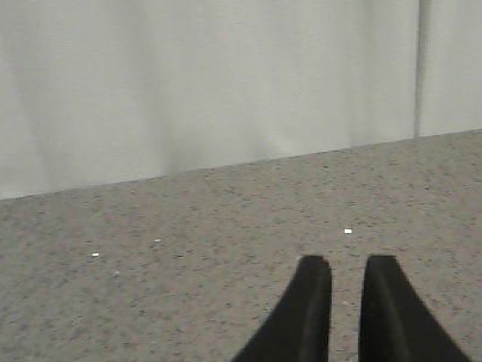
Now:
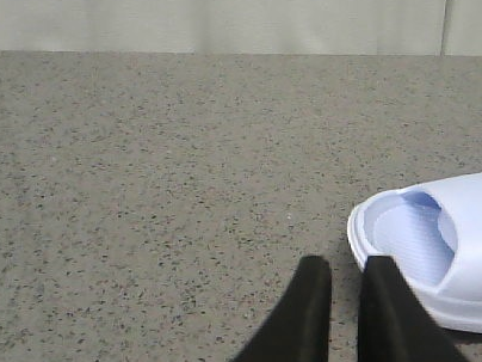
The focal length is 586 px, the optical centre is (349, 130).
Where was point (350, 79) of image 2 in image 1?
[327, 192]
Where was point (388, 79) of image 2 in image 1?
[365, 185]
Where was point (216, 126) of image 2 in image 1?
[195, 291]
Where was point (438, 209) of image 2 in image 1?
out of view
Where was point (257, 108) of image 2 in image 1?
[235, 254]
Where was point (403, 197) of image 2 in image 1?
out of view
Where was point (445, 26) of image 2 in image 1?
[417, 111]
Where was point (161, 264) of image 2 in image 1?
out of view
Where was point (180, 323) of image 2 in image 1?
out of view
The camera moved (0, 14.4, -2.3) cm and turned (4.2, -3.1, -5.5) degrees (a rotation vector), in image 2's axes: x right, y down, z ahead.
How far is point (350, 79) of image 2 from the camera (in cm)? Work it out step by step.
Same point in image 1: (327, 192)
Lens distortion: small
Corrected for the turn = (327, 192) rotated by (-4.2, 3.1, 5.5) degrees = (351, 235)
Disparity in y = 235 − 79 = 156 px
Pixels from centre = 235 − 130 = 105 px
Depth = (focal length × move down − pixels from centre × move ahead) / disparity = (586 × 14.4 − 105 × (-2.3)) / 156 = (8438.4 − (-241.5)) / 156 = 8679.9 / 156 = 55.6 cm
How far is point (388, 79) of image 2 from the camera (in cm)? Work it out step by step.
Same point in image 1: (365, 185)
Lens distortion: small
Corrected for the turn = (365, 185) rotated by (-4.2, 3.1, 5.5) degrees = (390, 232)
Disparity in y = 232 − 79 = 153 px
Pixels from centre = 232 − 130 = 102 px
Depth = (focal length × move down − pixels from centre × move ahead) / disparity = (586 × 14.4 − 102 × (-2.3)) / 153 = (8438.4 − (-234.6)) / 153 = 8673 / 153 = 56.7 cm
